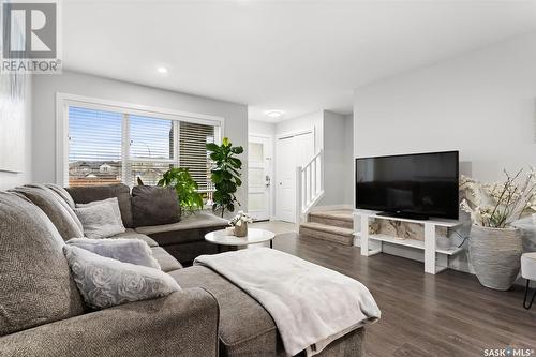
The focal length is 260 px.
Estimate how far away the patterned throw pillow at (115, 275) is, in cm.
87.9
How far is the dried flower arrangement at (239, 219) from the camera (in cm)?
274.6
